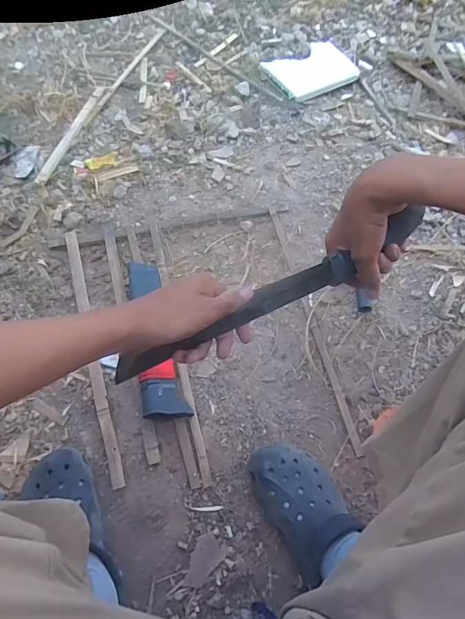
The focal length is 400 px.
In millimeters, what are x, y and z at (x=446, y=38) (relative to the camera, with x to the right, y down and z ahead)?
(618, -784, 1165)

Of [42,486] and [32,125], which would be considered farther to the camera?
[32,125]

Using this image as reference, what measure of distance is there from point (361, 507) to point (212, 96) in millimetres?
983

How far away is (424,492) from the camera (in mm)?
329

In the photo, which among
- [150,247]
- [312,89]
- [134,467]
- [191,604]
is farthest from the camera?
[312,89]

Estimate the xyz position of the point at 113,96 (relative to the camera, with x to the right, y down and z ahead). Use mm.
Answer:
(-298, -535, 1009)

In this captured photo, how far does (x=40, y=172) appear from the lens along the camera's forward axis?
874 millimetres

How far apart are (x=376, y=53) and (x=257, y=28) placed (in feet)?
1.125

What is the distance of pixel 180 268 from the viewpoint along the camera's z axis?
32.16 inches

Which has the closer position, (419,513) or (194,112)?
(419,513)

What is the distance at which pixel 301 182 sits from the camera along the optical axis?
93.2 cm

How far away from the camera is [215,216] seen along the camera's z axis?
0.854 metres

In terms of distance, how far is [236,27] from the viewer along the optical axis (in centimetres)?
113.6

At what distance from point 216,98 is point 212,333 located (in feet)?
2.663

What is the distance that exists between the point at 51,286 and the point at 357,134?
0.797 m

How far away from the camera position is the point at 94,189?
2.868 feet

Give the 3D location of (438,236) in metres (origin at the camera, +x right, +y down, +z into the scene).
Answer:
(0.447, -0.158, 0.873)

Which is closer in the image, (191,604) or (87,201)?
(191,604)

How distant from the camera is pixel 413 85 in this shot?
1090 millimetres

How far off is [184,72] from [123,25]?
0.264 meters

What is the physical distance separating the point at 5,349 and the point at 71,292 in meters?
0.557

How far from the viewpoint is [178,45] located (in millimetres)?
1107

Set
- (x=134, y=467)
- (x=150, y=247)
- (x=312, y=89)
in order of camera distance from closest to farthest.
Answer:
(x=134, y=467), (x=150, y=247), (x=312, y=89)
